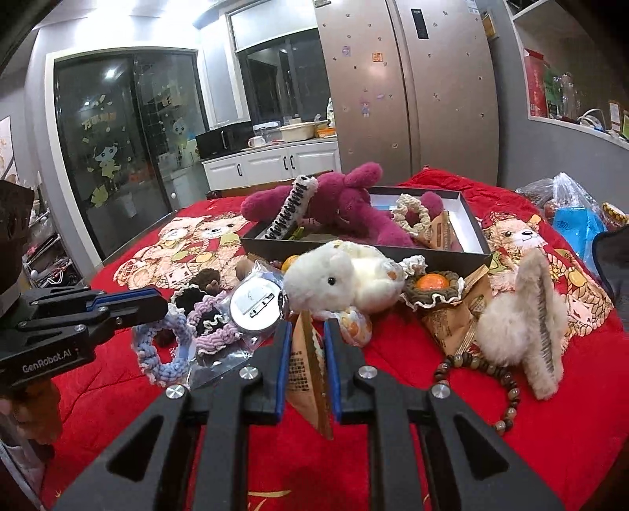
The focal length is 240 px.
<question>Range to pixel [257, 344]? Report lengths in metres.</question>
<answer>0.205 m</answer>
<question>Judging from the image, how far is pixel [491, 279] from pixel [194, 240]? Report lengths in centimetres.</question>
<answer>50.4 cm</answer>
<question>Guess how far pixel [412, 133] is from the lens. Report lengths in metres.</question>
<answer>1.015 m</answer>
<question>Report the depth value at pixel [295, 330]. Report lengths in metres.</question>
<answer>0.108 m</answer>
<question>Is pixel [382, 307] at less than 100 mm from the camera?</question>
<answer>no</answer>
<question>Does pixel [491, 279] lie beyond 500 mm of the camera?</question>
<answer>no</answer>
